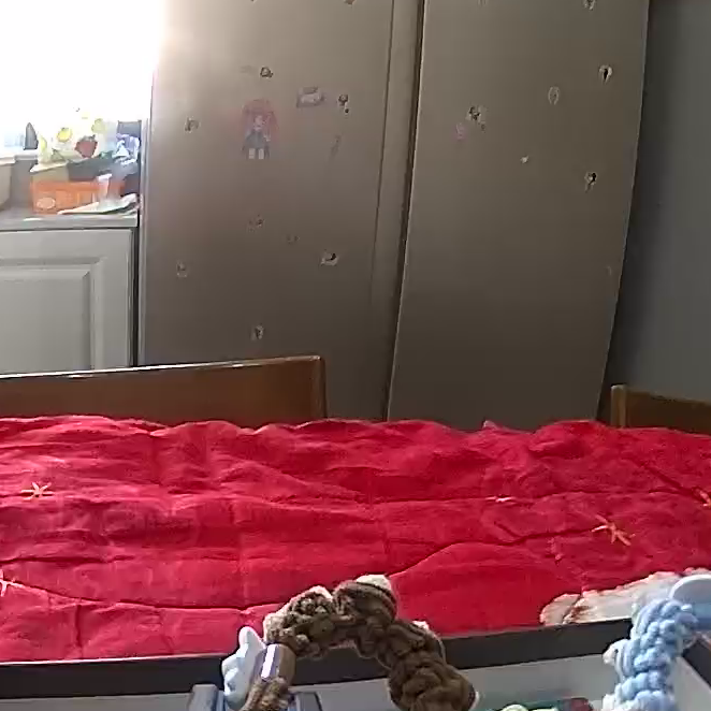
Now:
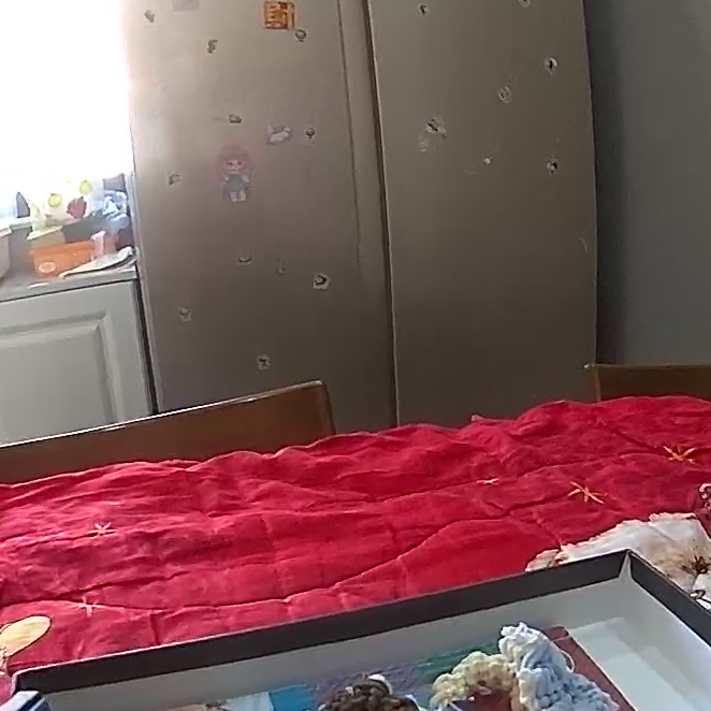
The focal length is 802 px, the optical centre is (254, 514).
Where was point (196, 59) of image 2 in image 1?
[235, 5]
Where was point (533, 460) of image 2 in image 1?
[552, 483]
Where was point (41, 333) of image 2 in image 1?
[28, 270]
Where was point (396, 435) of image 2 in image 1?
[399, 430]
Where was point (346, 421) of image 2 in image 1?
[338, 407]
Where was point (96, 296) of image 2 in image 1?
[91, 240]
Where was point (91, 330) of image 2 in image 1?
[81, 274]
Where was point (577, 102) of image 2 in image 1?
[626, 116]
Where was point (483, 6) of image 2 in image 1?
[546, 1]
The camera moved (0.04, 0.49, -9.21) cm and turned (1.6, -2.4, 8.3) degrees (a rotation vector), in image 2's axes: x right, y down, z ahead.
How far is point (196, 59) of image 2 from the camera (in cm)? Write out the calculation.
In image 1: (235, 5)
Lens distortion: too large to triangulate
Depth ≈ 120.4 cm
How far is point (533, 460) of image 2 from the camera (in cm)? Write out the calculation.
In image 1: (552, 483)
Lens distortion: too large to triangulate
Depth ≈ 59.2 cm
